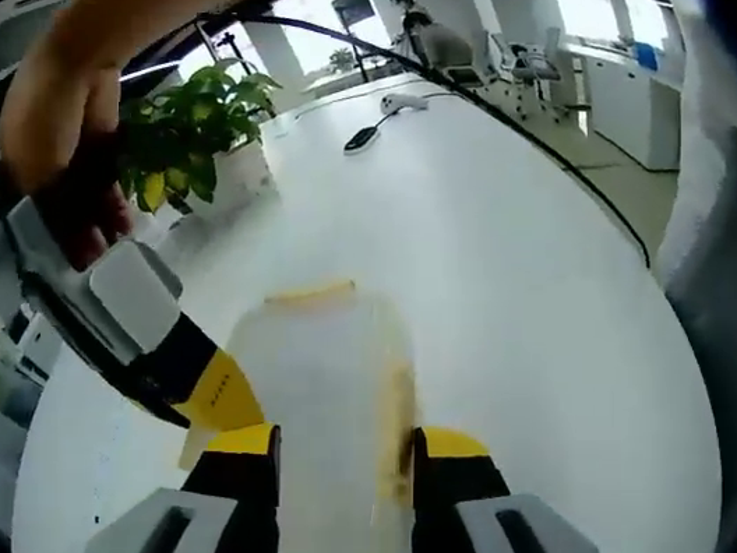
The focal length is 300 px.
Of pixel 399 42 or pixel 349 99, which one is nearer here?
pixel 349 99

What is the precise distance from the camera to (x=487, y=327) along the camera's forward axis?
0.203 meters

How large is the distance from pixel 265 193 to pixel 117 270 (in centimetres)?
50.4

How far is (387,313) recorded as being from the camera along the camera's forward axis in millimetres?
242

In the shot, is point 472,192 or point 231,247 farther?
point 231,247

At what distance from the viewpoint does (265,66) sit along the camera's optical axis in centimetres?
424.5

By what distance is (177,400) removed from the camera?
0.077 metres

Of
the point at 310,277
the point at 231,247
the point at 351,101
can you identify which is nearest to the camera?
the point at 310,277

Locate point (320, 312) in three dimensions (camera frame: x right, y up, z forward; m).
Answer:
(-0.044, -0.033, 0.268)

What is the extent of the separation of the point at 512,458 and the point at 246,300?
0.301 m

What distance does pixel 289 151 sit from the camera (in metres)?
0.738

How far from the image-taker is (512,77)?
218.9 cm

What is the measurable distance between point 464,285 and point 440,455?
6.75 inches

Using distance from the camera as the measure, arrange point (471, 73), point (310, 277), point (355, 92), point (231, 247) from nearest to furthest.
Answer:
point (310, 277) < point (231, 247) < point (355, 92) < point (471, 73)

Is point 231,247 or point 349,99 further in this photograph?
point 349,99

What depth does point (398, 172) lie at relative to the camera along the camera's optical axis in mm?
419

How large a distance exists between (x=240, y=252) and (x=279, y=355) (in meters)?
0.222

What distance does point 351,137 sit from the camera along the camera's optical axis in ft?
2.069

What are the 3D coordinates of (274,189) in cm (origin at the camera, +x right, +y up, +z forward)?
(-17.7, 16.8, 52.7)

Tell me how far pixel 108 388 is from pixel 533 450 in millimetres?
520

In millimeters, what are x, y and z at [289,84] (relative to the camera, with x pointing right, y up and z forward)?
(-1402, 3643, 4570)

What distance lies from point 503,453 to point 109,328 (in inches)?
7.72

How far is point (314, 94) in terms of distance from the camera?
3.279 metres
